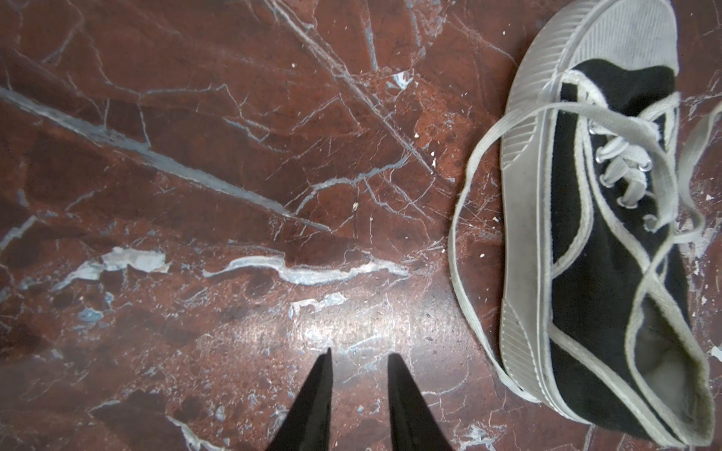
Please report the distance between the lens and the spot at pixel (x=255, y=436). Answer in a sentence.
The spot at pixel (x=255, y=436) appears at a camera distance of 165 mm.
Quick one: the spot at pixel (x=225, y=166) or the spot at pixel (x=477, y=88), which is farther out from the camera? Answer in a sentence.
Of the spot at pixel (x=477, y=88) and the spot at pixel (x=225, y=166), the one sitting further away is the spot at pixel (x=477, y=88).
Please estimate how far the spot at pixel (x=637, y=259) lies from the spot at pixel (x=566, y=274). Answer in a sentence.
Going straight from the spot at pixel (x=637, y=259) to the spot at pixel (x=566, y=274) covers 29 mm.
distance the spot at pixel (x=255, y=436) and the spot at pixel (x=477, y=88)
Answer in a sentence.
Taking depth into account, the spot at pixel (x=255, y=436) and the spot at pixel (x=477, y=88) are 259 mm apart.
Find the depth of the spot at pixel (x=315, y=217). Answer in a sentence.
Relative to the camera, the spot at pixel (x=315, y=217) sits at a depth of 158 mm.
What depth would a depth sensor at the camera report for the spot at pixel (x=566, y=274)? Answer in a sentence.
The distance from the camera to the spot at pixel (x=566, y=274) is 139 mm.
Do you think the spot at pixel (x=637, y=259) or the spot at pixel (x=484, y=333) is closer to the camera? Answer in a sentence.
Checking the spot at pixel (x=637, y=259) against the spot at pixel (x=484, y=333), the one with less depth is the spot at pixel (x=637, y=259).
